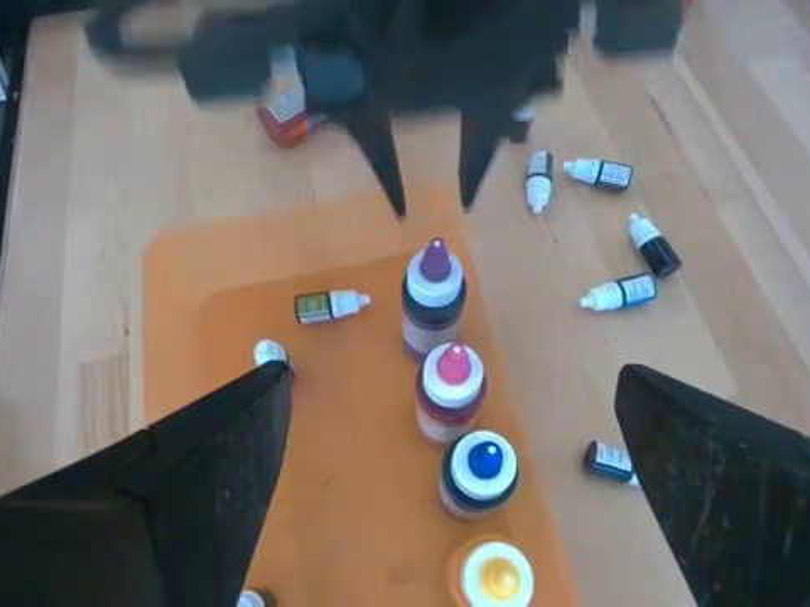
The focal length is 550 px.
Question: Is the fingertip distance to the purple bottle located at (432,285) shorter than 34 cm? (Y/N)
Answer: Y.

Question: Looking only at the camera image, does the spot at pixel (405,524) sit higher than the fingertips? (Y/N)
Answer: N.

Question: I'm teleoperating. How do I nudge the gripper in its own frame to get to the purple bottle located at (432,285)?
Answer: Right by 0.4 cm, down by 3.3 cm and forward by 16.5 cm.

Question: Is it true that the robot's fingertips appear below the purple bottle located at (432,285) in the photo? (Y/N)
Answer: Y.

